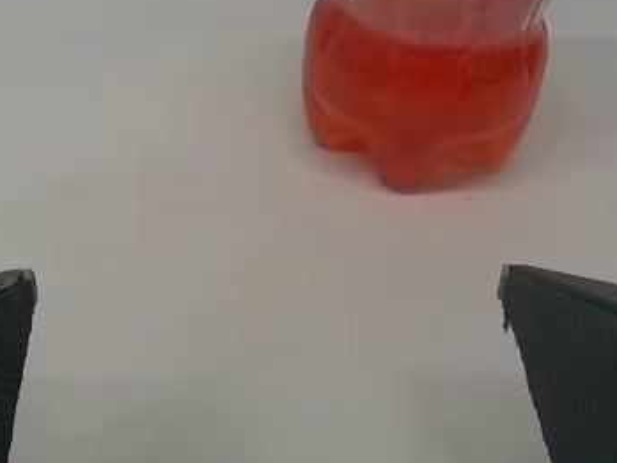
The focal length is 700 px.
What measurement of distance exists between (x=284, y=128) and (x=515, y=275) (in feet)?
0.37

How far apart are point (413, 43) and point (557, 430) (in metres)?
0.11

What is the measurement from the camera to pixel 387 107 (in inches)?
6.92

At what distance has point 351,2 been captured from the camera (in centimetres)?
17.9

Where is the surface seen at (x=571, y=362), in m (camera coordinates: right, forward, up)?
(0.032, 0.089, -0.016)

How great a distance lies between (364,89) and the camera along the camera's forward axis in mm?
177

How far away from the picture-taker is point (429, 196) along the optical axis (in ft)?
0.63

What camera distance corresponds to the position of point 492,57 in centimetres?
17.1

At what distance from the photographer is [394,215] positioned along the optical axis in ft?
0.60

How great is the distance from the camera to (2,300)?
8.6cm

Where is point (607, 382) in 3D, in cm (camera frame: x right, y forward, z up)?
(3.3, 8.2, -1.7)

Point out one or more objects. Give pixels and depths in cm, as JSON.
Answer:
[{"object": "red drink", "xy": [424, 80], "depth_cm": 17.1}]

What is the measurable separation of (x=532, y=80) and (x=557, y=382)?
10.8 centimetres

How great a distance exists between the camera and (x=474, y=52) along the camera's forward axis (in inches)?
6.71
